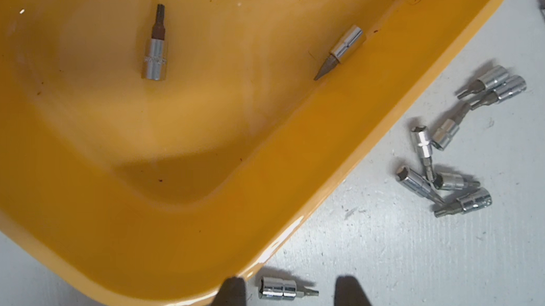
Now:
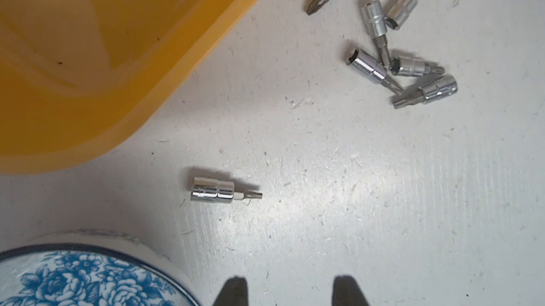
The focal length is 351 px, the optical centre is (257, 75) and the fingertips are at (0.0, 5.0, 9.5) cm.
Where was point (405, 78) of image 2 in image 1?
[446, 191]
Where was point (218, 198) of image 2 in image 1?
[283, 297]
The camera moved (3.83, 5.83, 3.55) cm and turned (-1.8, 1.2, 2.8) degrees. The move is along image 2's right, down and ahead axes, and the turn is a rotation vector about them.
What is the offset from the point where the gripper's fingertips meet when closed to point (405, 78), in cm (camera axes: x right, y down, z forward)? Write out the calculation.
In image 1: (446, 191)
Lens distortion: small, but non-square pixels can throw off triangulation
Depth by eye ≈ 20.9 cm
Right of the camera = (x - centre x) * depth / focal length = (405 - 257) * 20.9 / 351 = 8.8 cm
Down from the camera = (y - centre y) * depth / focal length = (78 - 75) * 20.9 / 351 = 0.2 cm
From the fingertips = (right, down, depth) - fingertips = (8.8, 0.2, 20.9) - (0.0, 5.0, 9.5) = (8.8, -4.8, 11.4) cm
Between the fingers? no
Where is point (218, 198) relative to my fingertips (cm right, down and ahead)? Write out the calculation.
In image 1: (283, 297)
Lens distortion: small, but non-square pixels can throw off triangulation
Depth by eye ≈ 18.2 cm
Right of the camera ≈ -2.1 cm
Down from the camera ≈ 6.0 cm
From the fingertips = (right, down, depth) - fingertips = (-2.1, 6.0, 18.2) - (0.0, 5.0, 9.5) = (-2.1, 1.0, 8.7) cm
Between the fingers? no
